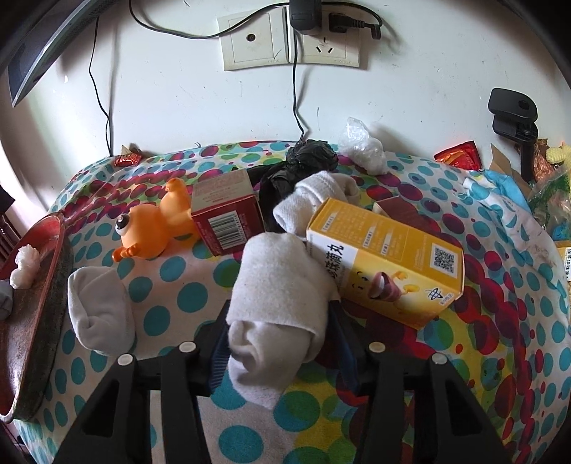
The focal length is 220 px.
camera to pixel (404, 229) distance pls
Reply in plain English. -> Around 10.2 cm.
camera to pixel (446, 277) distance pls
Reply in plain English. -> Around 8.1 cm.
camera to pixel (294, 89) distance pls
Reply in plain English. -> Around 22.4 cm.
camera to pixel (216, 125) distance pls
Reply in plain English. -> Around 28.0 cm.
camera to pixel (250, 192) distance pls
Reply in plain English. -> Around 13.7 cm.
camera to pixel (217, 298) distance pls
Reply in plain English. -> Around 14.2 cm.
